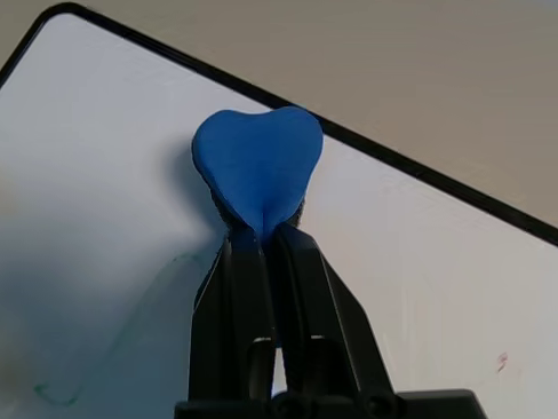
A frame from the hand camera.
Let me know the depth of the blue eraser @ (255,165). 13.8 centimetres
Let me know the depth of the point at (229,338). 8.4 centimetres
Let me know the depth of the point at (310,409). 6.7 centimetres
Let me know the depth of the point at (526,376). 18.0 centimetres
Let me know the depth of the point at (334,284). 10.0 centimetres
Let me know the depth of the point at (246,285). 9.4 centimetres
